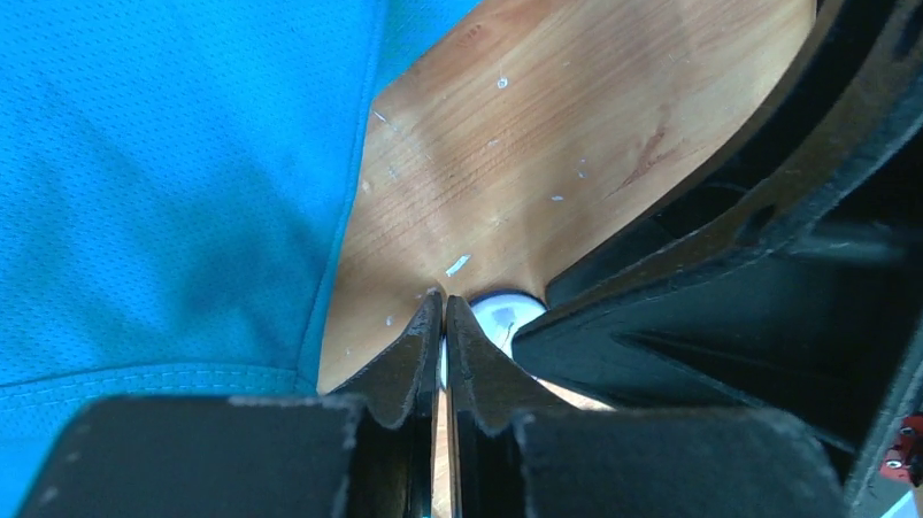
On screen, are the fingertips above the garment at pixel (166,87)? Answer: no
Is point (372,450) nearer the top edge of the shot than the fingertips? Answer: no
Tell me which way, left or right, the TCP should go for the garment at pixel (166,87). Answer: left
